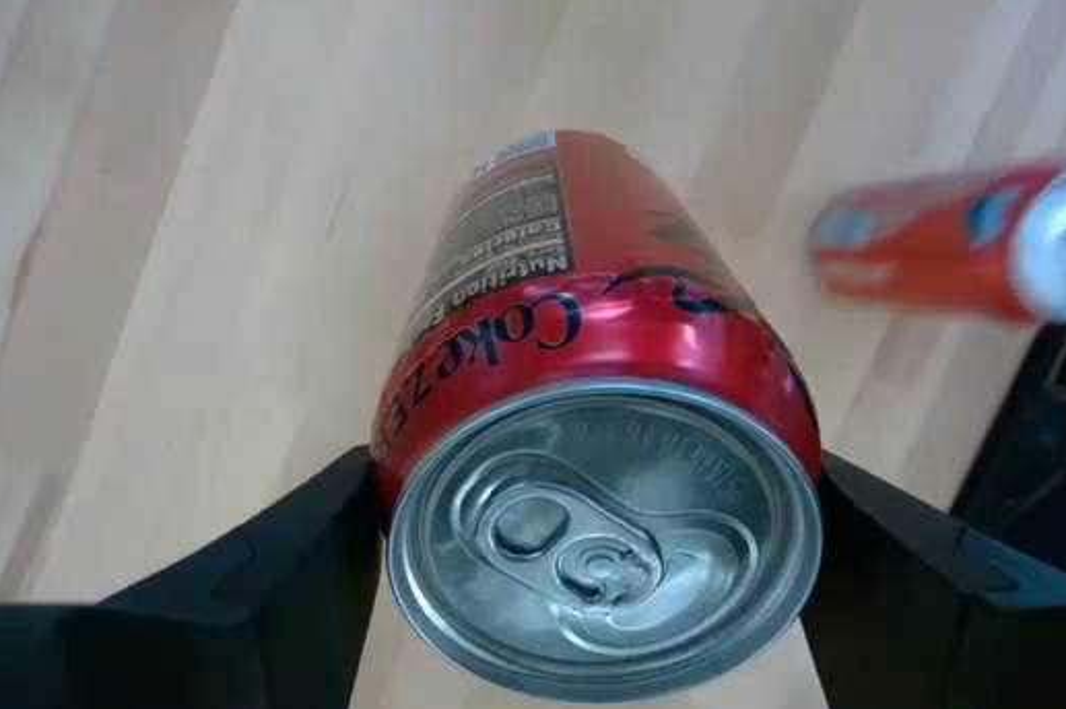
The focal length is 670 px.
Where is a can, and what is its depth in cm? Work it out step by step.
Position in the image: (598, 442)
Opposite edges: (376, 417), (813, 417)
Size in pixels = 813 − 376 = 437 px
Real size ≈ 5.7 cm
Distance from the camera = focal length × real size ÷ size in pixels = 670 × 5.7 ÷ 437 = 8.7 cm
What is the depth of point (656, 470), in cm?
8.1
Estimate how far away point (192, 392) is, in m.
0.328
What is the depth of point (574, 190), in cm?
11.6
